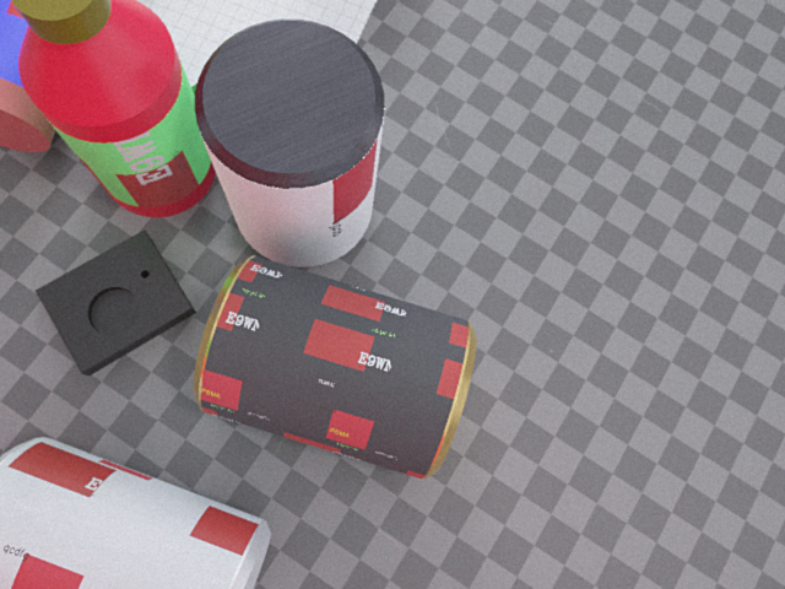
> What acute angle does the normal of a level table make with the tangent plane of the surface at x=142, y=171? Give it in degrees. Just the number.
0
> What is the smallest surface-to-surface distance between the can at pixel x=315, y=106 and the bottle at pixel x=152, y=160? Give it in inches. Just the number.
0.5
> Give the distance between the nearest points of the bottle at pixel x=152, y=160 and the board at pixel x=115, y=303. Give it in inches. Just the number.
0.4
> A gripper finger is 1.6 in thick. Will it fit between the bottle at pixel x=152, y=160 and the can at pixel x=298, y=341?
yes
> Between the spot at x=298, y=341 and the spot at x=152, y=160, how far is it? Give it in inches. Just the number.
4.3
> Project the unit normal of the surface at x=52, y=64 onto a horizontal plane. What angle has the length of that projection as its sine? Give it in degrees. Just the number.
58
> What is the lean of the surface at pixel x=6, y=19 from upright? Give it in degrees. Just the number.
83
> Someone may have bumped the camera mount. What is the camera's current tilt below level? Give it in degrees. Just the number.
74
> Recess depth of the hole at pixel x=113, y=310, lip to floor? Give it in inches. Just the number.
0.2
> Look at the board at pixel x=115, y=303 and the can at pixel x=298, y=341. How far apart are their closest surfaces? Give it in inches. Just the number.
1.0
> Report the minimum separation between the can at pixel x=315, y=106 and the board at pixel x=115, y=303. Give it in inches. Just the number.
1.6
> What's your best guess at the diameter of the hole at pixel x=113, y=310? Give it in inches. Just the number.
1.0
